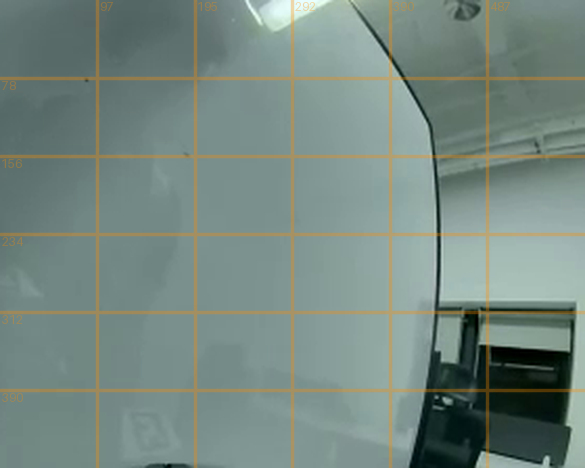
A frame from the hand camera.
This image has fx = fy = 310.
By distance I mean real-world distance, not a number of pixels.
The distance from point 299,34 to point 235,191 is 25 centimeters.
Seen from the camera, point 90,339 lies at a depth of 13 centimeters.
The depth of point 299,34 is 37 centimeters.
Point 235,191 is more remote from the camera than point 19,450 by 15 centimeters.
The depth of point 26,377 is 10 centimeters.
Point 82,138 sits 15 centimeters from the camera.
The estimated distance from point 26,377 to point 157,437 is 9 centimeters.
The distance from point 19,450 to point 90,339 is 7 centimeters.
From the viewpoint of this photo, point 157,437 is 14 centimeters away.
